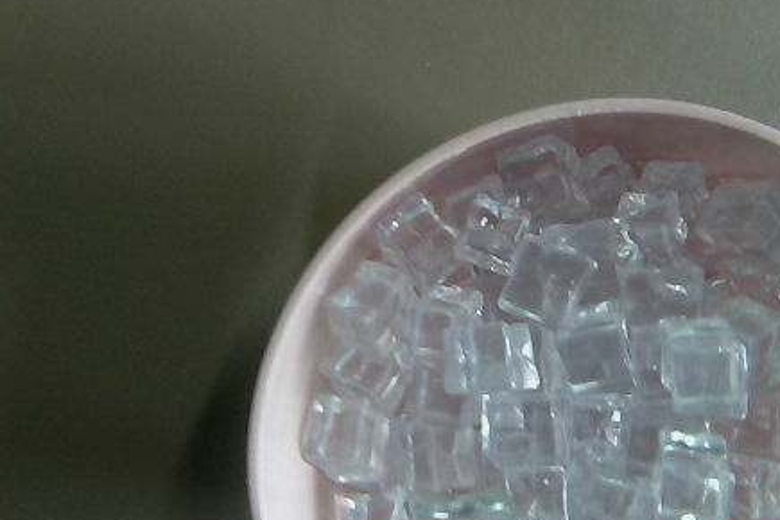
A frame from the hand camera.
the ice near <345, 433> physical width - 1.1 inches
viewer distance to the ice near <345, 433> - 10.9 inches
